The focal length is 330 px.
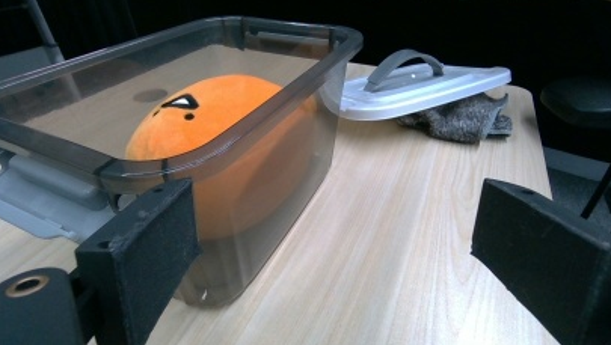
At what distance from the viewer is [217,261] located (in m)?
0.18

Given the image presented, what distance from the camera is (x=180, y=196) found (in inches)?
3.28

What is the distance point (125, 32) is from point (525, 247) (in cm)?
241.3

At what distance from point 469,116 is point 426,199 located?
0.14m

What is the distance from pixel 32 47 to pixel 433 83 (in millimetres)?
2161

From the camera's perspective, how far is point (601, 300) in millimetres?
62

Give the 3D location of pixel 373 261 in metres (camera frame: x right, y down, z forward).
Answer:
(0.050, 0.066, 0.243)

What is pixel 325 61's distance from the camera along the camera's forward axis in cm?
22.7

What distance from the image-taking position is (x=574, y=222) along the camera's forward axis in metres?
0.07

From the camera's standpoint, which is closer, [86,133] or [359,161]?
[86,133]

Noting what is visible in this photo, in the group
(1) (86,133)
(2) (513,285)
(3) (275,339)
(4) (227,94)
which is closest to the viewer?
(2) (513,285)

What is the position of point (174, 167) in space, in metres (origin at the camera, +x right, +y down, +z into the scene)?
(-0.050, -0.002, 0.125)

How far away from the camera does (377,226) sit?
271mm

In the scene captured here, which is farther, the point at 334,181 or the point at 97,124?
the point at 334,181

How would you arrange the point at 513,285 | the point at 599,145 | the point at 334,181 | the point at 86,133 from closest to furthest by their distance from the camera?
the point at 513,285 < the point at 86,133 < the point at 334,181 < the point at 599,145

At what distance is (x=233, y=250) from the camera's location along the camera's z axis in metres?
0.19

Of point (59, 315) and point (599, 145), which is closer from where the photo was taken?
point (59, 315)

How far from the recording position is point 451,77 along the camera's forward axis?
0.40m

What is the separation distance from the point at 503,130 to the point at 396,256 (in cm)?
22.6

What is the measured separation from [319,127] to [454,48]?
0.96 m

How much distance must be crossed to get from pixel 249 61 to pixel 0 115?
20.5 cm

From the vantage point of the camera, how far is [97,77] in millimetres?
244

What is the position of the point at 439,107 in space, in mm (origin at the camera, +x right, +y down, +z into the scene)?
(158, -76, 384)
